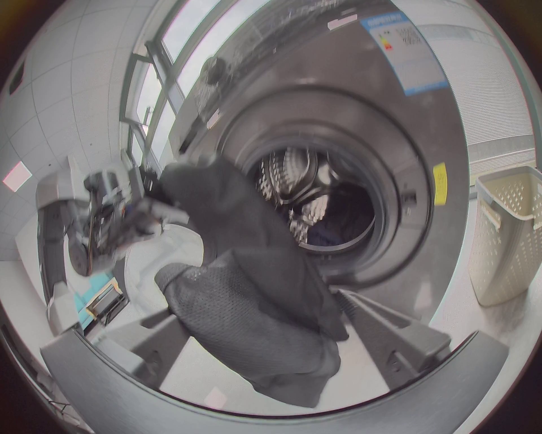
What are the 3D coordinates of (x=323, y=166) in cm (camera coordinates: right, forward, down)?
(17.9, 46.7, -16.9)

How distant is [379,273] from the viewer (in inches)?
9.77

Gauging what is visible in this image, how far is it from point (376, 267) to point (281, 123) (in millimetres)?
320

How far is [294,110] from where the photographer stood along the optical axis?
18.2 centimetres

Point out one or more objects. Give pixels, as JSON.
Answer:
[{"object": "garment", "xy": [253, 293]}]

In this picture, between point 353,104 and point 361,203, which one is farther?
point 361,203

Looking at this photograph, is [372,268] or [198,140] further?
[198,140]

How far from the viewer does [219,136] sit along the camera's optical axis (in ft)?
0.88

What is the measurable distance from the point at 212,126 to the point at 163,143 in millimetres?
2316

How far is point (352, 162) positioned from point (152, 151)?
3178 mm

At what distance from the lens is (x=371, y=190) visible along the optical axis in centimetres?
18.6

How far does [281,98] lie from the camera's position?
0.18 metres

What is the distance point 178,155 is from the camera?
36.9 centimetres

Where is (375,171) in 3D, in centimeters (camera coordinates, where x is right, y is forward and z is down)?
(14.4, 17.3, -6.2)

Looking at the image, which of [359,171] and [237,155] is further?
[237,155]

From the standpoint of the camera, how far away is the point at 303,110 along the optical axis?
0.580ft

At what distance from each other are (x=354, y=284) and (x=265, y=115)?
398 mm

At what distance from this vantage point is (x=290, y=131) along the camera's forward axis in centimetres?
20.3
